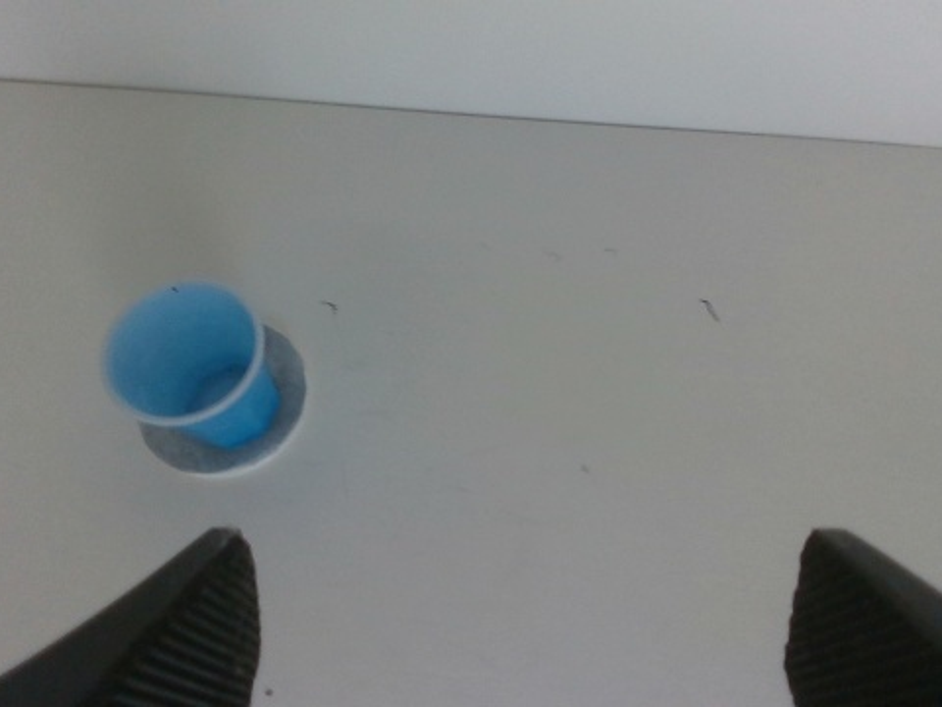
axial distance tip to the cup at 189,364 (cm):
31.8
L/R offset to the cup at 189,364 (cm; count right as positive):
-15.3
